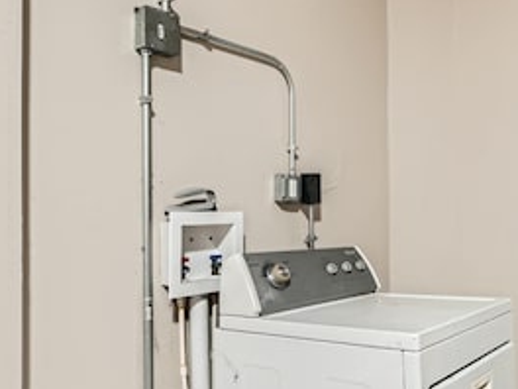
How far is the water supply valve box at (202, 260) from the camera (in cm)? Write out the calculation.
Endpoints: (201, 211), (201, 296)
Actual span ~ 23.9 cm
Apparent span = 296 - 211 = 85 px
Focal length ~ 530 px
Depth = focal length * actual span / apparent span = 530 * 23.9 / 85 = 149.0 cm
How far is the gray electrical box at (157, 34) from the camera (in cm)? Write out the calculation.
Endpoints: (156, 6), (156, 56)
Actual span ~ 13.1 cm
Apparent span = 56 - 6 = 50 px
Depth = focal length * actual span / apparent span = 530 * 13.1 / 50 = 138.9 cm
